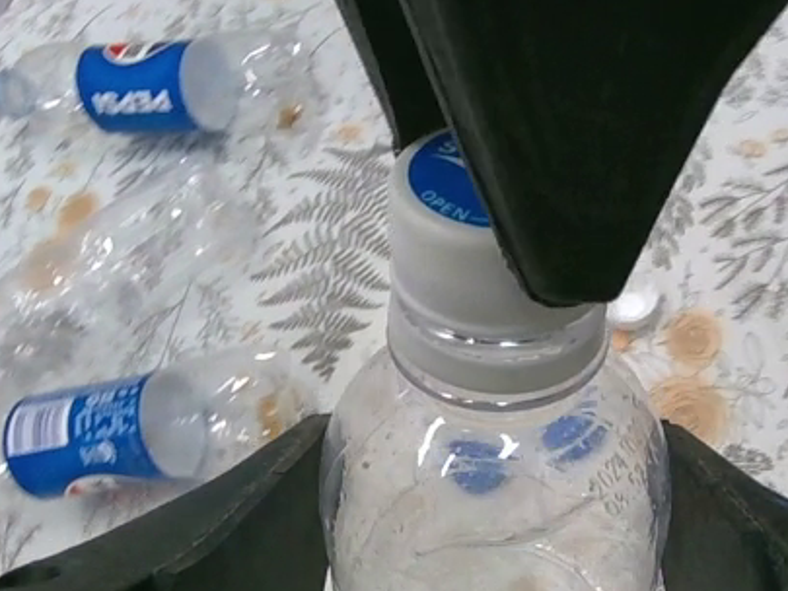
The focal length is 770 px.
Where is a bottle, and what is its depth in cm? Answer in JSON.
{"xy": [495, 485], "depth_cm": 11.1}
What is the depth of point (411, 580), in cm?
11.7
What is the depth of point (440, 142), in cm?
9.8
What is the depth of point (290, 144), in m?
0.492
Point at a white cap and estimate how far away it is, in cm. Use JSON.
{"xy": [456, 284], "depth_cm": 9.6}
